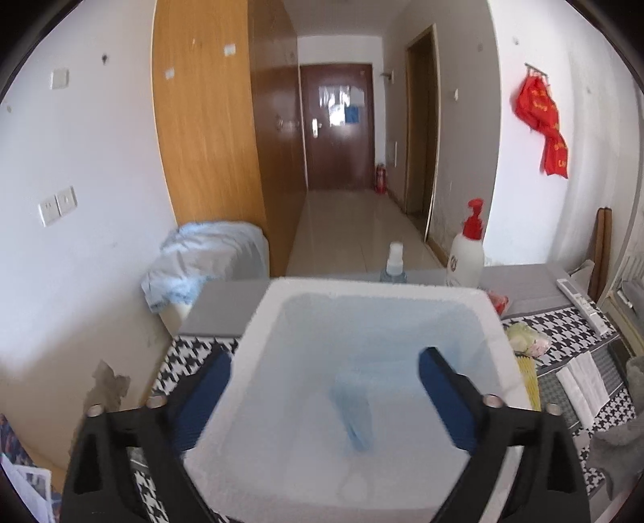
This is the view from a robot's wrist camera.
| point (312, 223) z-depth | 2.61m. |
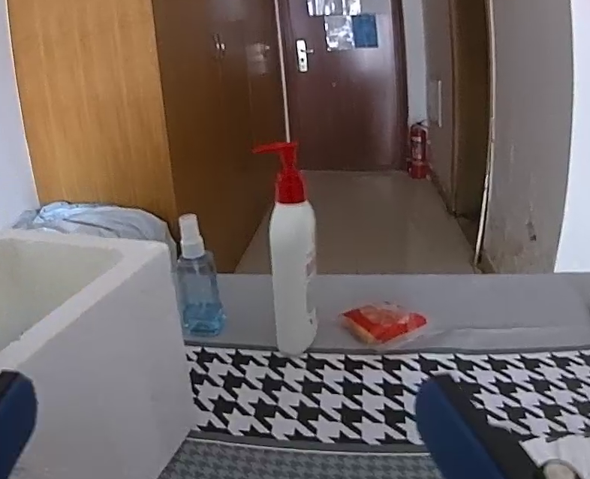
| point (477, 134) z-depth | 2.60m. |
